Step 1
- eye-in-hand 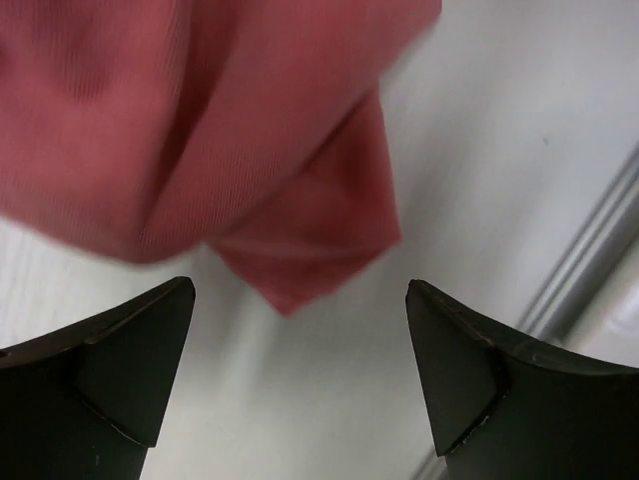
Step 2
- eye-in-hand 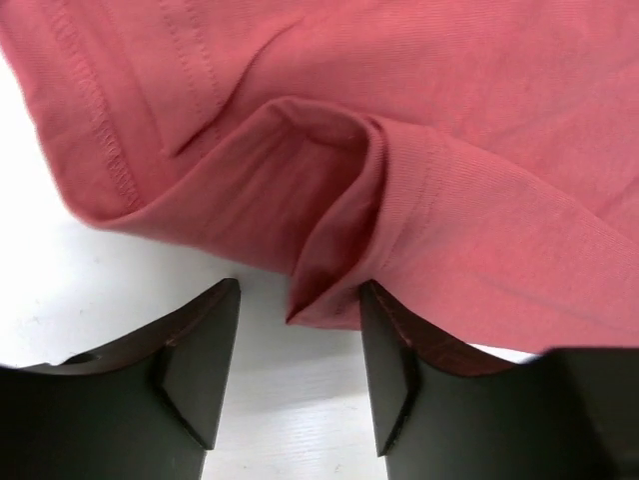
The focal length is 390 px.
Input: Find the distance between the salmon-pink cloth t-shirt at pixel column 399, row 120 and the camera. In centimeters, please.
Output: 12.4
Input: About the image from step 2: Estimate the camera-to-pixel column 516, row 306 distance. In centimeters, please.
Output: 15.9
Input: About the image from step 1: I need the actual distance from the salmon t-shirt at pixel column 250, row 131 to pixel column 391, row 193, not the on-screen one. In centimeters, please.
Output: 6.1
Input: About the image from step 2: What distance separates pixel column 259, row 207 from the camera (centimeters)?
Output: 13.1
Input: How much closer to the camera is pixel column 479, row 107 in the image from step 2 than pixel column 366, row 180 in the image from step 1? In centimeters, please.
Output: 2.8
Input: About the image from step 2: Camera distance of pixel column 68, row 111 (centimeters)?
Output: 10.9
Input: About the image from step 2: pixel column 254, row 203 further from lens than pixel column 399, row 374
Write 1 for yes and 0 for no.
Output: 1
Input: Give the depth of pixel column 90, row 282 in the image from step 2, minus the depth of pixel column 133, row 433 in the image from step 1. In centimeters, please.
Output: 4.2
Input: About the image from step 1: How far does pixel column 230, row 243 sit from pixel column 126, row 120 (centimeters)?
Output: 5.5
